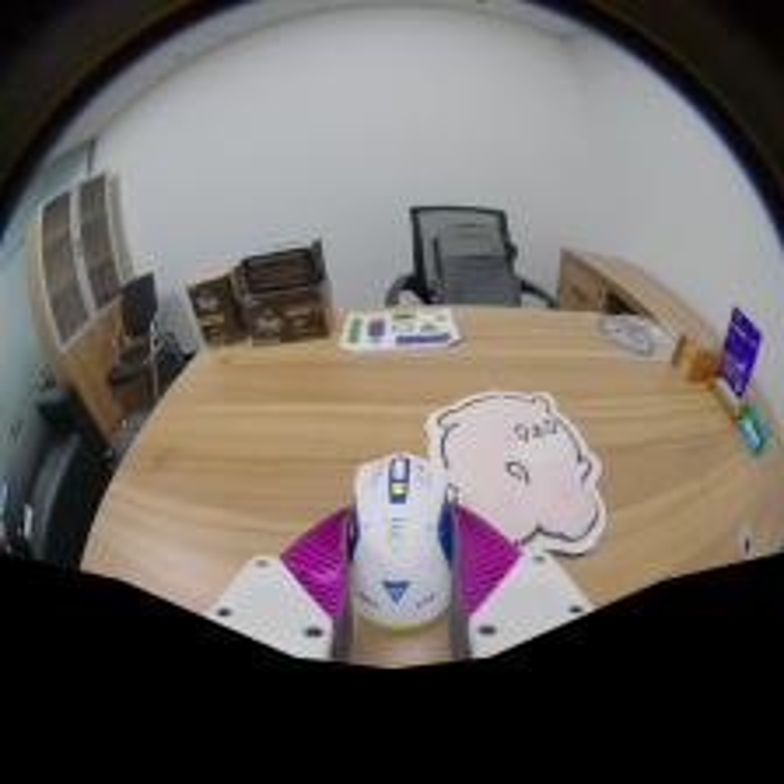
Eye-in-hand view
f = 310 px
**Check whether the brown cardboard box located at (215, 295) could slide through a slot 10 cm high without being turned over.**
No

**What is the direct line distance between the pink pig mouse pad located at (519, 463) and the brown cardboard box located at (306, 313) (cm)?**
Close to 40.7 cm.

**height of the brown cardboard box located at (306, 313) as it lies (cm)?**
Its top is 9.2 cm up.

